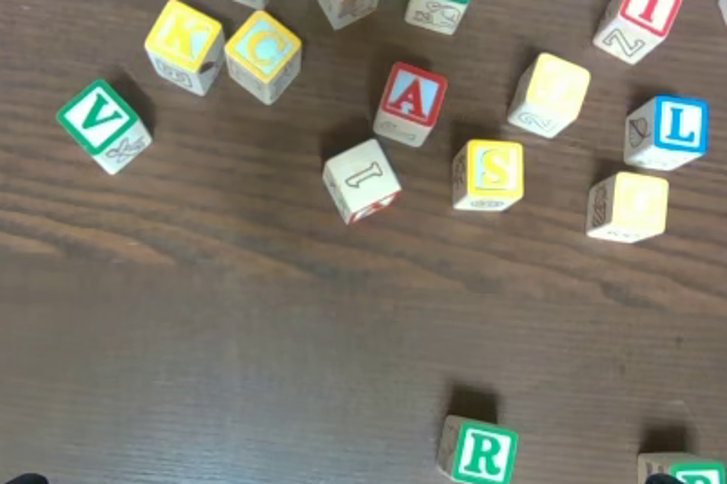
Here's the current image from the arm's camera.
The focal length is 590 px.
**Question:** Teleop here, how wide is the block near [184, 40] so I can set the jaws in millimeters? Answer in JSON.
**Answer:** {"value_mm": 37}

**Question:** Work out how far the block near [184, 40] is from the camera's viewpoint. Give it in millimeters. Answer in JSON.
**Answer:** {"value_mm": 298}

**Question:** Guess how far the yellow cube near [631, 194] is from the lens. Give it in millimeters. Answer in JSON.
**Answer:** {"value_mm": 311}

